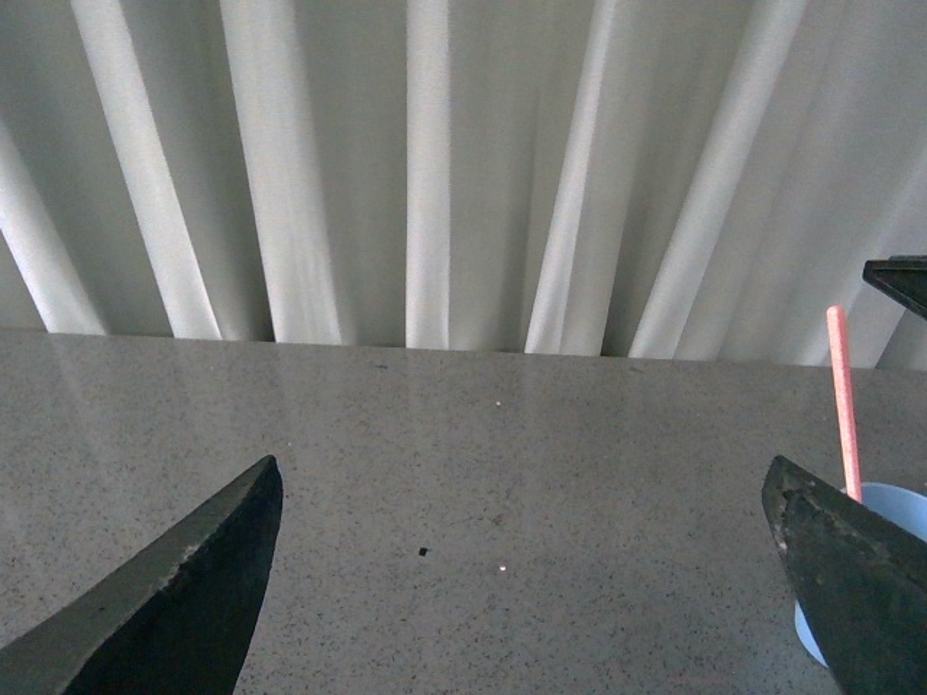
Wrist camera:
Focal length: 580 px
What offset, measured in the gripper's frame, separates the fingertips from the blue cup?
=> 24.5 centimetres right, 17.4 centimetres down and 17.1 centimetres forward
